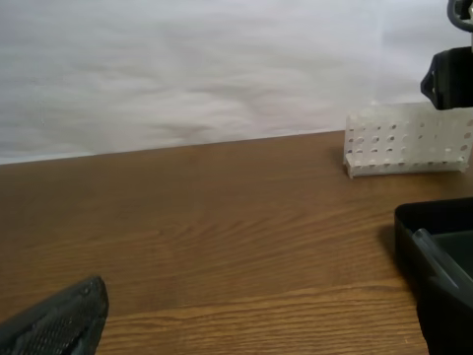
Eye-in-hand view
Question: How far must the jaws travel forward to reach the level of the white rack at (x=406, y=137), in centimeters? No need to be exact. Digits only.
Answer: 38

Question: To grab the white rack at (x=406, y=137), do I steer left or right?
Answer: right

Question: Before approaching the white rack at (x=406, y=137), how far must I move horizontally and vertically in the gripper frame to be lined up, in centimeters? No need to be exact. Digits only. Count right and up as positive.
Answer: [19, -8]

